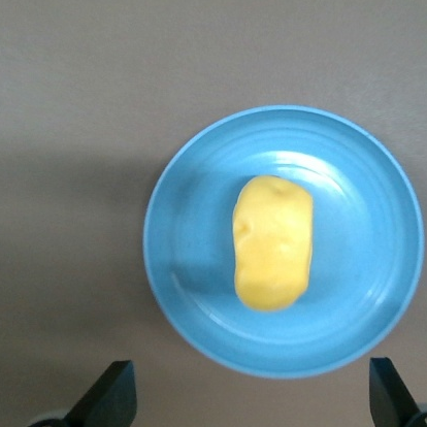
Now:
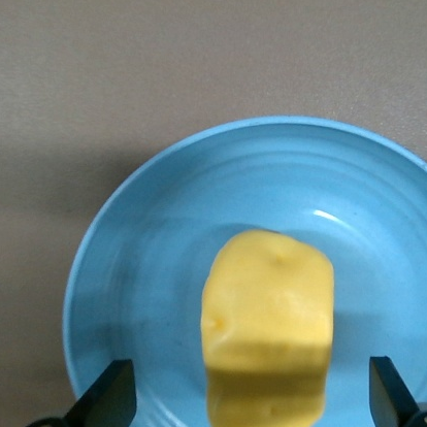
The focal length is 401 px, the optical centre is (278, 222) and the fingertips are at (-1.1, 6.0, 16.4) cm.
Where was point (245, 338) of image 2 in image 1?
[260, 236]
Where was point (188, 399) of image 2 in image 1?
[219, 293]
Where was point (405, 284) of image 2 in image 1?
[362, 215]
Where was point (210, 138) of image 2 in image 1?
[235, 120]
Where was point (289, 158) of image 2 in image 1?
[285, 132]
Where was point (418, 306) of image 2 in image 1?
[370, 230]
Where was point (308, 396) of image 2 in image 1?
[298, 272]
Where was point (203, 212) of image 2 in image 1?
[230, 168]
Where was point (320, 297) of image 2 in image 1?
[304, 213]
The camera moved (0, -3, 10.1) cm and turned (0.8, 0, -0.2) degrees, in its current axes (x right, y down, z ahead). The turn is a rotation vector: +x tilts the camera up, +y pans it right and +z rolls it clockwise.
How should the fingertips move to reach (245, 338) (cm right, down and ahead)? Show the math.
In image 1: (260, 236)
Lens distortion: small
Corrected for the turn = (260, 236) rotated by (-0.8, 0, 0.2) degrees = (260, 242)
Disparity in y = 242 - 338 = -96 px
Pixels from centre = 242 - 222 = 20 px
Depth = (focal length · move down - pixels from centre · move ahead) / disparity = (401 · (-3) - 20 · 10.1) / (-96) = (-1203 - 202) / (-96) = -1405 / (-96) = 14.6 cm
Right of the camera = (x - centre x) · depth / focal length = (245 - 278) · 14.6 / 401 = -1.2 cm
Down from the camera = (y - centre y) · depth / focal length = (338 - 222) · 14.6 / 401 = 4.2 cm
From the fingertips = (right, down, depth) - fingertips = (-1.2, 4.2, 14.6) - (-1.1, 6.0, 16.4) = (-0.1, -1.8, -1.8) cm
Between the fingers? no
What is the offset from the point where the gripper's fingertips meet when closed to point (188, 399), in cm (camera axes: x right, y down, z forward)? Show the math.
In image 1: (219, 293)
Lens distortion: small
Corrected for the turn = (219, 293) rotated by (-0.8, 0, 0.2) degrees = (219, 299)
Disparity in y = 299 - 399 = -100 px
Pixels from centre = 299 - 222 = 77 px
Depth = (focal length · move down - pixels from centre · move ahead) / disparity = (401 · (-3) - 77 · 10.1) / (-100) = (-1203 - 777.7) / (-100) = -1980.7 / (-100) = 19.8 cm
Right of the camera = (x - centre x) · depth / focal length = (188 - 278) · 19.8 / 401 = -4.4 cm
Down from the camera = (y - centre y) · depth / focal length = (399 - 222) · 19.8 / 401 = 8.7 cm
From the fingertips = (right, down, depth) - fingertips = (-4.4, 8.7, 19.8) - (-1.1, 6.0, 16.4) = (-3.3, 2.7, 3.4) cm
Between the fingers? no
